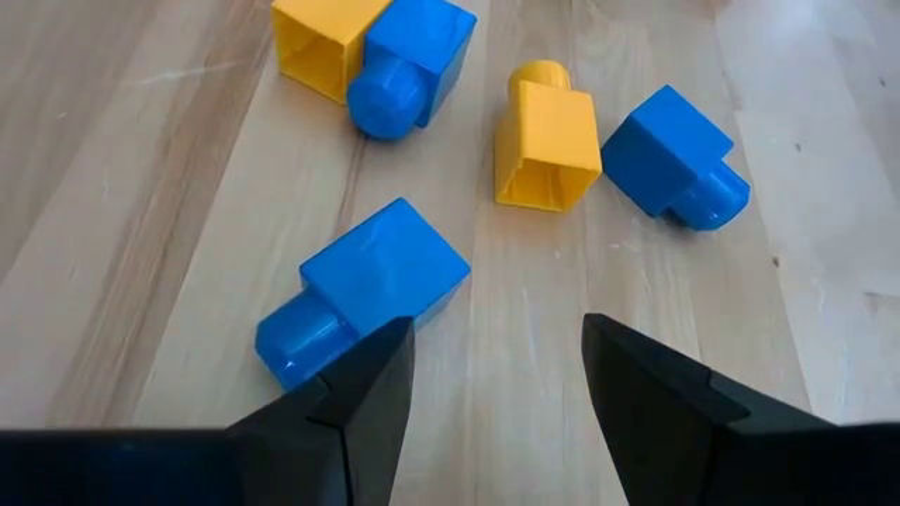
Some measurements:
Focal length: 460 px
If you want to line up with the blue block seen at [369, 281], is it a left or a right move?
The blue block seen at [369, 281]? left.
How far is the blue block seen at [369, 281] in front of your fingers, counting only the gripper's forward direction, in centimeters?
About 1.9 centimeters along the axis.
